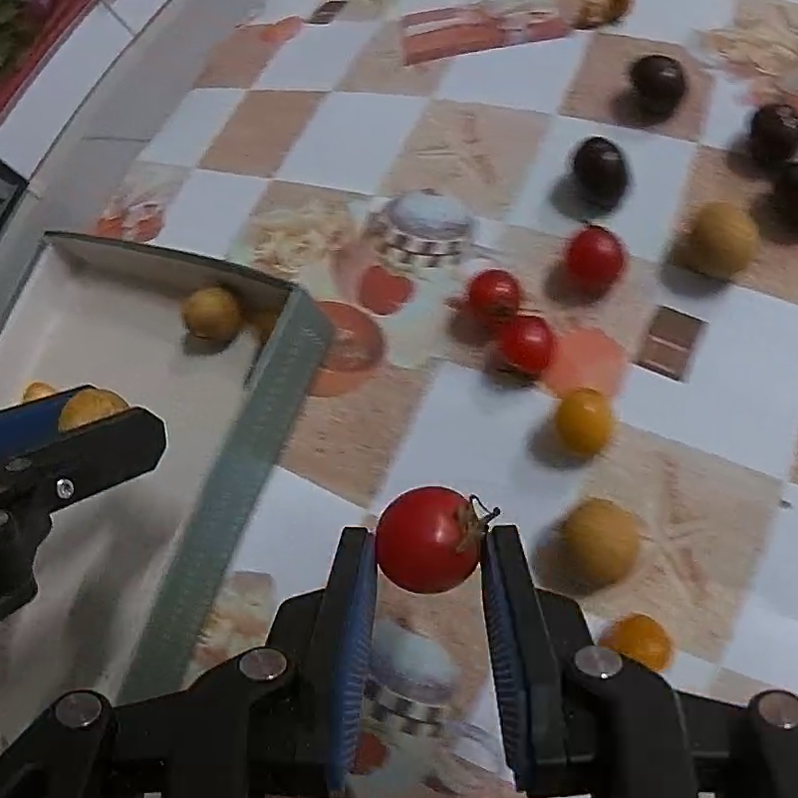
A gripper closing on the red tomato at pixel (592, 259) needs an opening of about 22 millimeters.
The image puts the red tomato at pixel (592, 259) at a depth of 206 millimeters.
